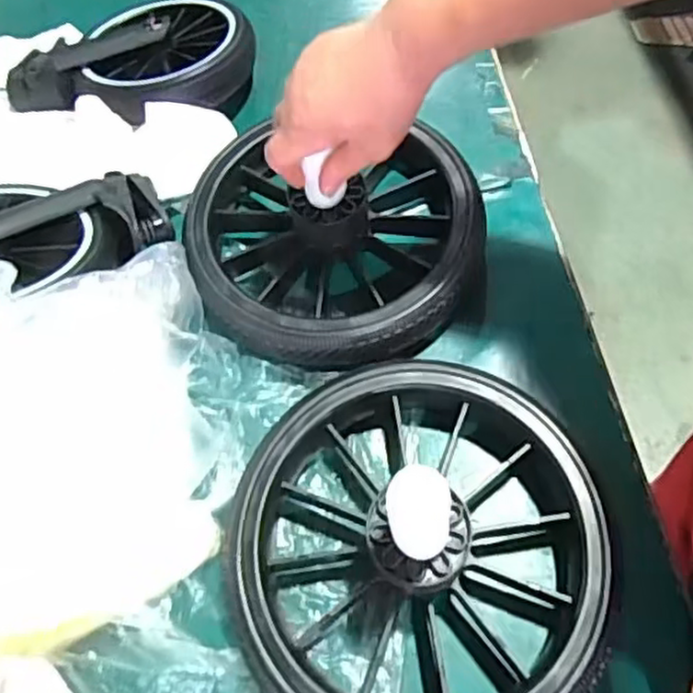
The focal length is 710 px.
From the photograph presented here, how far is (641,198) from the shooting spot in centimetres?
134.9

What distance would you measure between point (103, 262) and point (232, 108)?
0.606ft

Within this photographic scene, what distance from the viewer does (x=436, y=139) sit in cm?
54.7

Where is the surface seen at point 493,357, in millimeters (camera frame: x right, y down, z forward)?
(106, 6, 513)

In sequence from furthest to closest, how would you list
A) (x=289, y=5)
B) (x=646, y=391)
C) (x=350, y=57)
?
(x=646, y=391) → (x=289, y=5) → (x=350, y=57)

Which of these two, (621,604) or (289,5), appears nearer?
(621,604)

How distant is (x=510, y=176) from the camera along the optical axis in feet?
1.894

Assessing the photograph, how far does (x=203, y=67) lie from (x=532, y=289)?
326 millimetres

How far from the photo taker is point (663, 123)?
136.1 cm

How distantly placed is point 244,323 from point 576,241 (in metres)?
0.999

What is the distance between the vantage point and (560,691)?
388mm

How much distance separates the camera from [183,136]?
597 millimetres

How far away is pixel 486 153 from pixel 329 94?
0.755 ft

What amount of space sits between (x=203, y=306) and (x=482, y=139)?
28.0cm

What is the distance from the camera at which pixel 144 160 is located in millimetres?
604

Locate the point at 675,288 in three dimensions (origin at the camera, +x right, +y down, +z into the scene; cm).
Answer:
(60.2, -10.9, 128.5)

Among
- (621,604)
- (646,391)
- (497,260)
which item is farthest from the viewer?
(646,391)

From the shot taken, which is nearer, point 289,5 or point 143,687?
point 143,687

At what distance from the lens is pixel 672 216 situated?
4.365 feet

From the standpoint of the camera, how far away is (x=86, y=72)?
1.933ft

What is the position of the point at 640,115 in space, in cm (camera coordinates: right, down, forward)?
(58.6, -46.1, 136.5)

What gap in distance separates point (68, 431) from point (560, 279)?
369 millimetres
